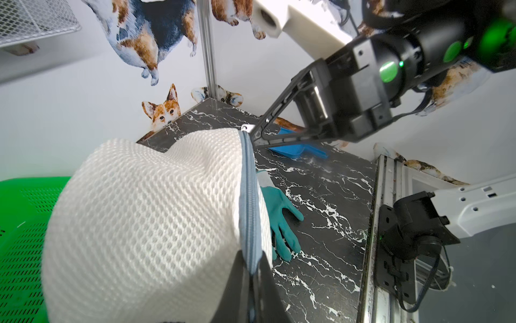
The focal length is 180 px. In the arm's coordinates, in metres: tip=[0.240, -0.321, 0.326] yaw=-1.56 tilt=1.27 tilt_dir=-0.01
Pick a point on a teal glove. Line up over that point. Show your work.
Teal glove: at (278, 202)
Where the gripper would land: (252, 260)
Error right in the image ≈ 0.085 m
Error up in the image ≈ 0.227 m
Image right, in the arm's axes = (cos(yaw), sin(yaw)) = (cos(-1.56), sin(-1.56)) = (0.011, -1.000)
Image up, in the arm's axes = (-sin(yaw), cos(yaw)) = (1.000, 0.011)
Move = error right · image right + error up · image up = 0.085 · (0.011, -1.000) + 0.227 · (1.000, 0.011) = (0.228, -0.083) m
Goal = tip + move = (0.240, -0.321) + (0.228, -0.083) = (0.468, -0.404) m
Length of the move = √(0.228² + (-0.083)²) = 0.243 m
Lined up already (within 0.02 m)? 0.243 ≥ 0.02, so no
